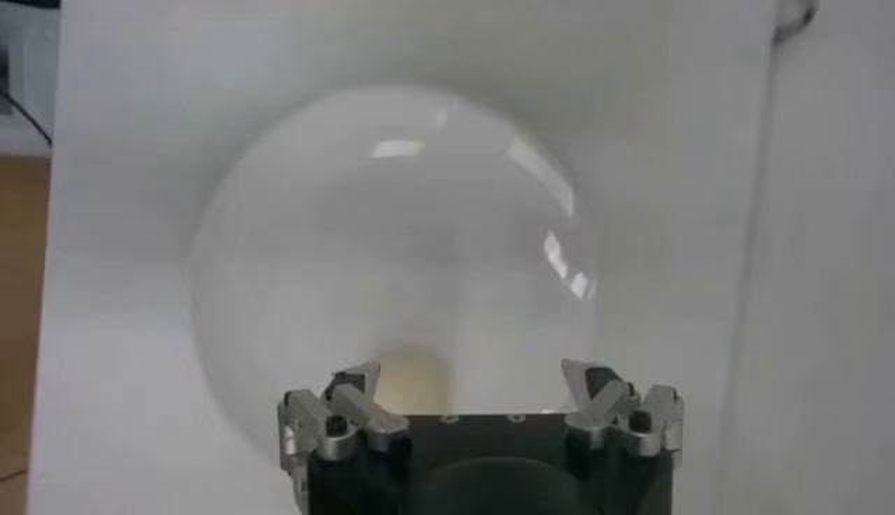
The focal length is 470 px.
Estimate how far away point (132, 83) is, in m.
0.31
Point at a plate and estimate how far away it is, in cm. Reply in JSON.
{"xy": [281, 281], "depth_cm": 34.0}
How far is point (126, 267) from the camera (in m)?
0.32
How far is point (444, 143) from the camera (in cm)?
36.0
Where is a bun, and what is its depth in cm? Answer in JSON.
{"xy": [409, 379], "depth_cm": 36.8}
